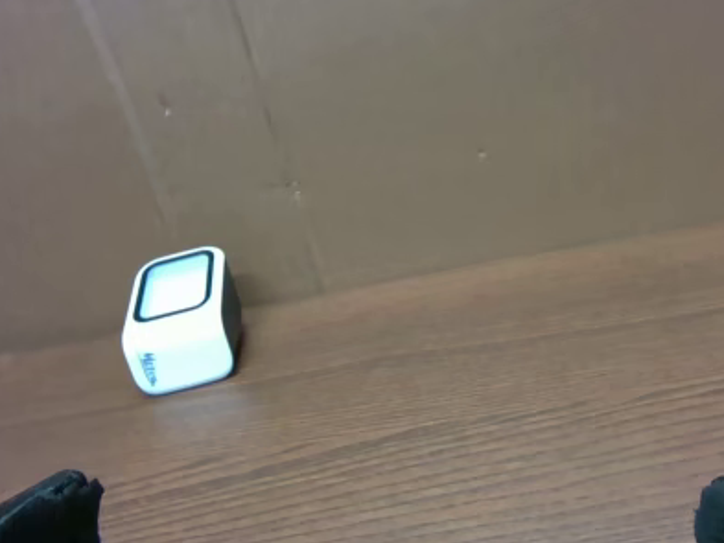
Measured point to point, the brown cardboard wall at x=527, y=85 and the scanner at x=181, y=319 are 38.0 centimeters apart.
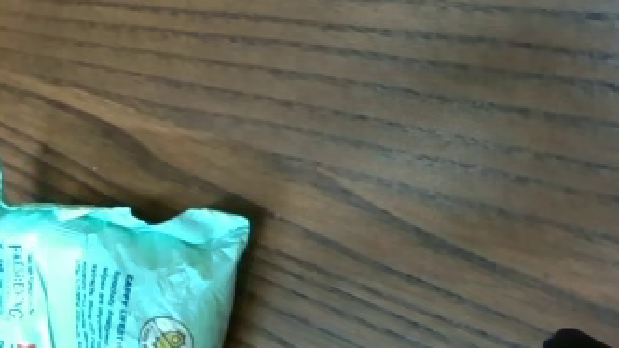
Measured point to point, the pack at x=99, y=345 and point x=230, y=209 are 4.6 centimeters apart.
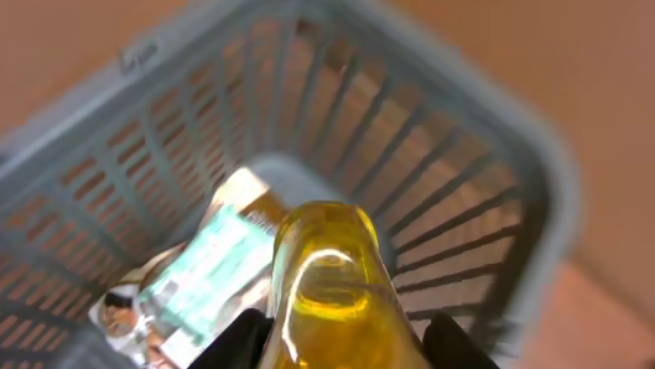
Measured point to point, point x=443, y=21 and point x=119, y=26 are 40.9 centimeters apart.
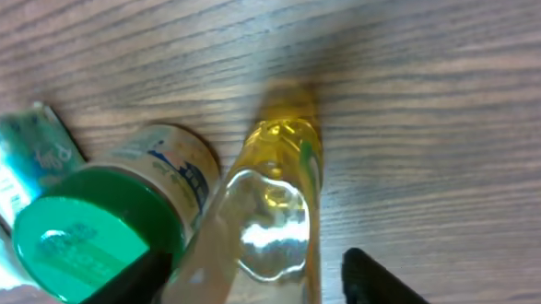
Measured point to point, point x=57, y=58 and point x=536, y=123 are 26.6 centimeters apart.
